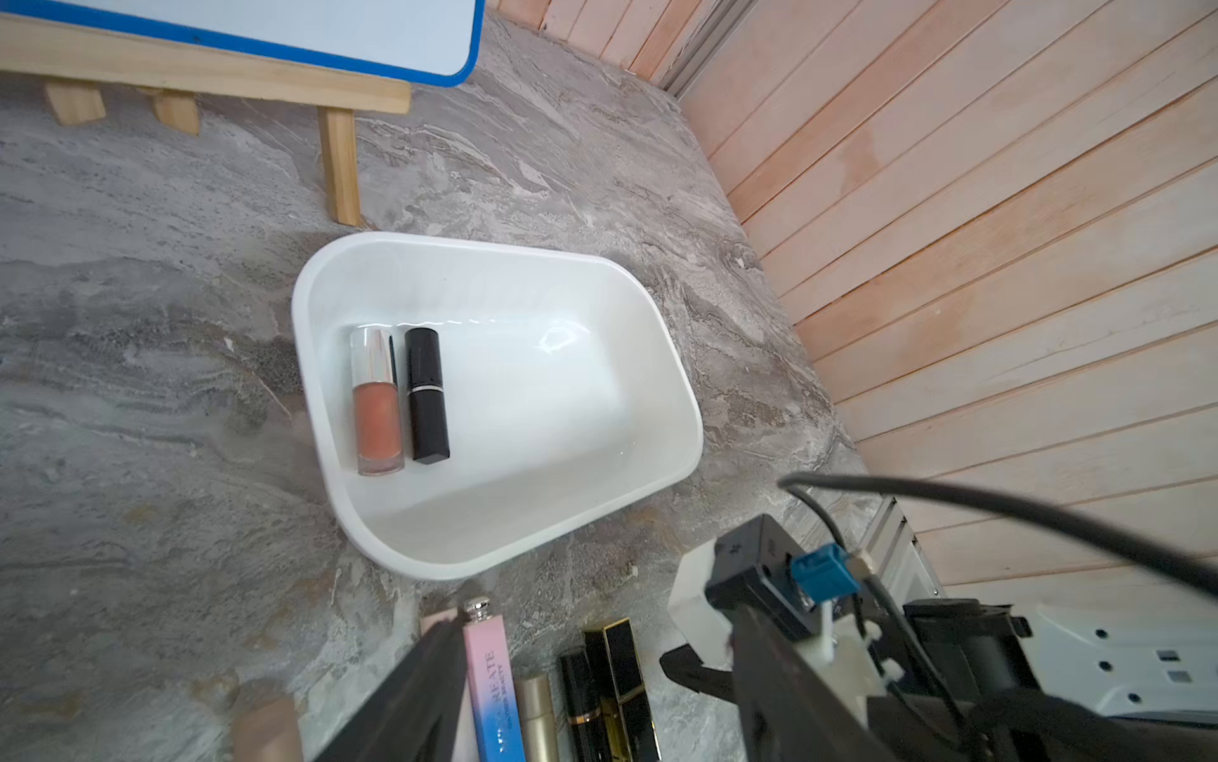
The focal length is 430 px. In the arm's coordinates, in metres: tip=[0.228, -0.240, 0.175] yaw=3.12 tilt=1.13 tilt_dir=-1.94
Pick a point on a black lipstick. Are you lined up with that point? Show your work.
Black lipstick: at (425, 396)
Spot straight below the gripper: (403, 652)
Offset right in the image ≈ -0.021 m, ignoring height (the point only appears right of the landing spot because of the viewpoint)
Offset up in the image ≈ 0.116 m
Image right, in the arm's axes = (cos(yaw), sin(yaw)) = (cos(3.12), sin(3.12)) = (-1.000, 0.022)
Image up, in the arm's axes = (-sin(yaw), cos(yaw)) = (-0.022, -1.000)
Move = offset right × image right + offset up × image up = -0.021 × (-1.000, 0.022) + 0.116 × (-0.022, -1.000) = (0.018, -0.116) m
New position = tip + move = (0.228, -0.240) + (0.018, -0.116) = (0.246, -0.356) m
Distance to move = √(0.018² + (-0.116)²) = 0.117 m
Lined up (within 0.02 m)? 0.117 ≥ 0.02, so no
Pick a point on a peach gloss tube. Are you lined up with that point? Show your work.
Peach gloss tube: at (377, 409)
Spot straight below the gripper: (403, 652)
Offset right in the image ≈ -0.042 m
Offset up in the image ≈ 0.101 m
Image right, in the arm's axes = (cos(yaw), sin(yaw)) = (cos(3.12), sin(3.12)) = (-1.000, 0.022)
Image up, in the arm's axes = (-sin(yaw), cos(yaw)) = (-0.022, -1.000)
Move = offset right × image right + offset up × image up = -0.042 × (-1.000, 0.022) + 0.101 × (-0.022, -1.000) = (0.040, -0.102) m
New position = tip + move = (0.228, -0.240) + (0.040, -0.102) = (0.268, -0.342) m
Distance to move = √(0.040² + (-0.102)²) = 0.110 m
Lined up (within 0.02 m)? 0.110 ≥ 0.02, so no
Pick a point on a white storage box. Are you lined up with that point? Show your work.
White storage box: at (686, 409)
Spot straight below the gripper: (403, 652)
Offset right in the image ≈ 0.152 m
Offset up in the image ≈ 0.145 m
Image right, in the arm's axes = (cos(yaw), sin(yaw)) = (cos(3.12), sin(3.12)) = (-1.000, 0.022)
Image up, in the arm's axes = (-sin(yaw), cos(yaw)) = (-0.022, -1.000)
Move = offset right × image right + offset up × image up = 0.152 × (-1.000, 0.022) + 0.145 × (-0.022, -1.000) = (-0.155, -0.142) m
New position = tip + move = (0.228, -0.240) + (-0.155, -0.142) = (0.073, -0.382) m
Distance to move = √((-0.155)² + (-0.142)²) = 0.210 m
Lined up (within 0.02 m)? 0.210 ≥ 0.02, so no
